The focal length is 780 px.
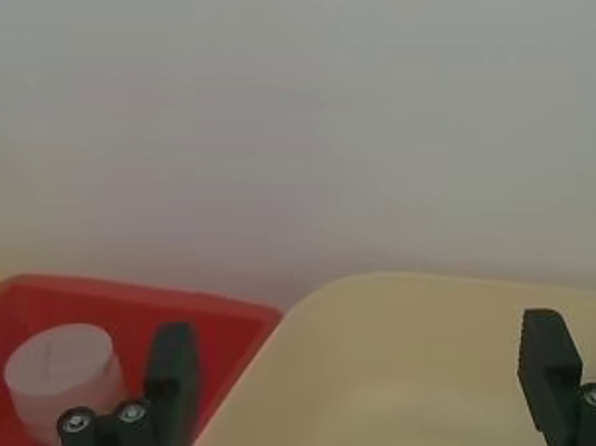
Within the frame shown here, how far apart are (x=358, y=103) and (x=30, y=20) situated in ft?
0.70

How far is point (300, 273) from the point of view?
1.545ft

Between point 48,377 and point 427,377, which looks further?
point 427,377

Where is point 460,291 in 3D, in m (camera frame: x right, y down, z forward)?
(0.080, 0.033, 0.383)

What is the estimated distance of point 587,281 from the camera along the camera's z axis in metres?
0.38

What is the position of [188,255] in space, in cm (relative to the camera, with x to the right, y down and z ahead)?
(-7.0, 2.0, 50.7)

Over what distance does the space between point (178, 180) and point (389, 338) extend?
16.3cm

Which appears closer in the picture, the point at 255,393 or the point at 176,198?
the point at 255,393

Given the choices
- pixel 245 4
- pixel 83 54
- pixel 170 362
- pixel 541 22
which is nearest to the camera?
pixel 170 362

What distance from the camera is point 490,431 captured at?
0.39 meters

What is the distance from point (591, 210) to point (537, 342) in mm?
222

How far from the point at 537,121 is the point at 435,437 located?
0.17 meters

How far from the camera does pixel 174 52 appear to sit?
42.9 centimetres

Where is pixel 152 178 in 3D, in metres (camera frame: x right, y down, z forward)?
(-0.090, -0.028, 0.489)

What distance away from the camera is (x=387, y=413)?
41.2 centimetres

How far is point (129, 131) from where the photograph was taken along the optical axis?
1.564 feet

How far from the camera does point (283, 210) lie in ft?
1.49

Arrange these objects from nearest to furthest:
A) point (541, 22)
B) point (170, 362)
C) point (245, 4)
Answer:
point (170, 362) → point (541, 22) → point (245, 4)

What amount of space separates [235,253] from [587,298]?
0.22m

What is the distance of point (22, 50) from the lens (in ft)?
1.57

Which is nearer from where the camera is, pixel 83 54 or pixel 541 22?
pixel 541 22

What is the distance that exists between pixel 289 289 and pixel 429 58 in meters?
0.18

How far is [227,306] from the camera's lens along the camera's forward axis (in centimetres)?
41.8
